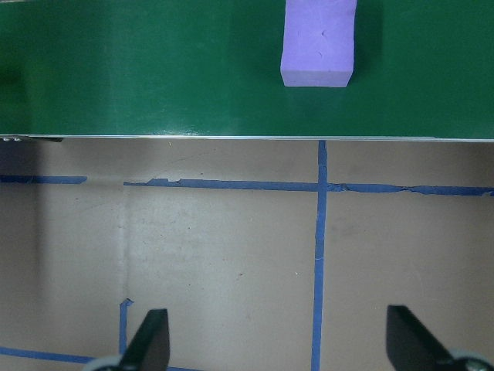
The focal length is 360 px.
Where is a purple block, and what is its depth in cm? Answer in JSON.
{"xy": [318, 40], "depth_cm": 30.2}
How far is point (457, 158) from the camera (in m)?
0.402
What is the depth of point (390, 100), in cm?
33.8
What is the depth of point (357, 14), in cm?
34.1
